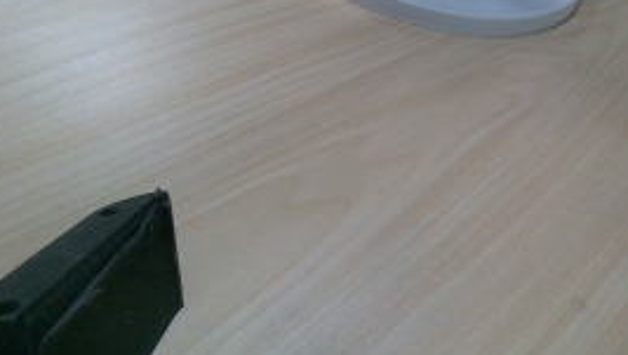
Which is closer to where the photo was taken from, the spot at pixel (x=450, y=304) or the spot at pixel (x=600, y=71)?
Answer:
spot at pixel (x=450, y=304)
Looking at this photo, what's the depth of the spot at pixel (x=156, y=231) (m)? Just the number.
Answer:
0.083
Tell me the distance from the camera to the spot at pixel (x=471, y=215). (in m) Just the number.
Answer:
0.201
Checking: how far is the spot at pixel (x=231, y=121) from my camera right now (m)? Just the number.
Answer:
0.223
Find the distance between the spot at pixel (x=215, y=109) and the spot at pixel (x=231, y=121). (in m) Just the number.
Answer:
0.010
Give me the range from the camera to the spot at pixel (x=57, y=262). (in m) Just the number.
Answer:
0.071
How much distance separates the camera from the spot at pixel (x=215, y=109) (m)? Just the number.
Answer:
0.226
